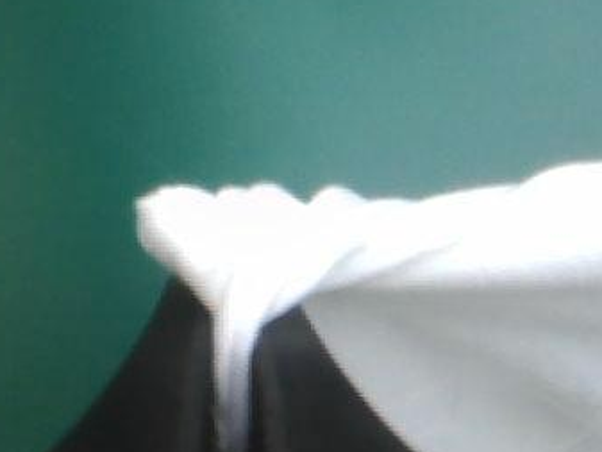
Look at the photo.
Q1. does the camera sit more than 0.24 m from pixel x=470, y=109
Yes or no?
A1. yes

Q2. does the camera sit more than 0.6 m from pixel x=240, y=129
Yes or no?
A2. no

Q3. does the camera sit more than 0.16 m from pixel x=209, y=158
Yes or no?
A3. yes

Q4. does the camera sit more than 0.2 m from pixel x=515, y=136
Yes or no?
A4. yes

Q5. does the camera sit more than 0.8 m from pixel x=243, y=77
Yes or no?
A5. no

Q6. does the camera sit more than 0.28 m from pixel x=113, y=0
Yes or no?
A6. yes

